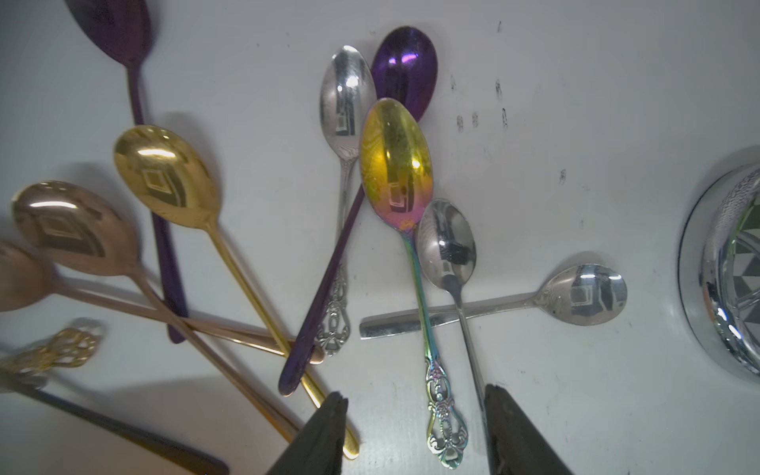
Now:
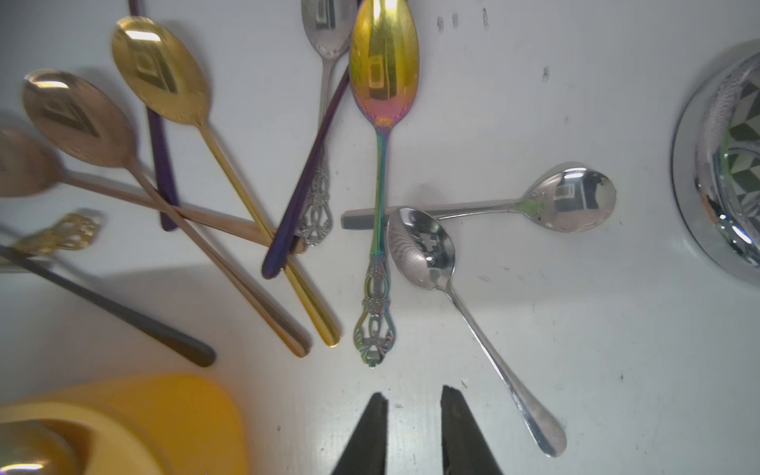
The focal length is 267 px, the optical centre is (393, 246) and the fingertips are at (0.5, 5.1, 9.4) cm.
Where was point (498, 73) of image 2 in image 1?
[517, 174]
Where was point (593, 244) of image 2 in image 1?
[606, 342]
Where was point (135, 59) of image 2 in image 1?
[145, 176]
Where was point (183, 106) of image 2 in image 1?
[193, 215]
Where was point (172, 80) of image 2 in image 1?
[183, 192]
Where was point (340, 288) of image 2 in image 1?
[358, 396]
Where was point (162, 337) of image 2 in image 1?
[170, 455]
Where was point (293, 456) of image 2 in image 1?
out of view
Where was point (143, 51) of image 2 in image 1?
[154, 169]
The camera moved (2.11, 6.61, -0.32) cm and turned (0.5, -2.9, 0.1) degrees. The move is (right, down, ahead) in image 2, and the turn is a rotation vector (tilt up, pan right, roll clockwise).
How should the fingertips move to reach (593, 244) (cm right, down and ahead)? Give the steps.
Match in image 1: (606, 342)
Lens distortion: small
Corrected for the turn = (606, 342) rotated by (-0.5, 2.9, -0.1) degrees = (630, 348)
Parallax in y = 348 − 244 = 104 px
Pixels from centre = 348 − 246 = 102 px
Depth = (focal length × move down − pixels from centre × move ahead) ÷ parallax = (267 × 6.61 − 102 × (-0.32)) ÷ 104 = (1764.87 − (-32.64)) ÷ 104 = 1797.51 ÷ 104 = 17.3 cm
Right of the camera = (x − centre x) × depth ÷ focal length = (593 − 393) × 17.3 ÷ 267 = 13.0 cm
Down from the camera = (y − centre y) × depth ÷ focal length = (244 − 246) × 17.3 ÷ 267 = -0.1 cm
Offset = (right, down, depth) − fingertips = (13.0, -0.1, 17.3) − (0.5, 5.1, 9.4) = (12.5, -5.2, 7.9) cm
If I closed now, would that point be between the fingertips? no
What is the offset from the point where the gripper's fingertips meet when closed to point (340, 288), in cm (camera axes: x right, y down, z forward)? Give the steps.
Match in image 1: (358, 396)
Lens distortion: small
Corrected for the turn = (358, 396) rotated by (-0.5, 2.9, -0.1) degrees = (372, 398)
Parallax in y = 398 − 288 = 110 px
Pixels from centre = 398 − 246 = 152 px
Depth = (focal length × move down − pixels from centre × move ahead) ÷ parallax = (267 × 6.61 − 152 × (-0.32)) ÷ 110 = (1764.87 − (-48.64)) ÷ 110 = 1813.51 ÷ 110 = 16.5 cm
Right of the camera ≈ -3.3 cm
Down from the camera ≈ 2.4 cm
Offset = (right, down, depth) − fingertips = (-3.3, 2.4, 16.5) − (0.5, 5.1, 9.4) = (-3.8, -2.7, 7.1) cm
If I closed now, would that point be between the fingertips? no
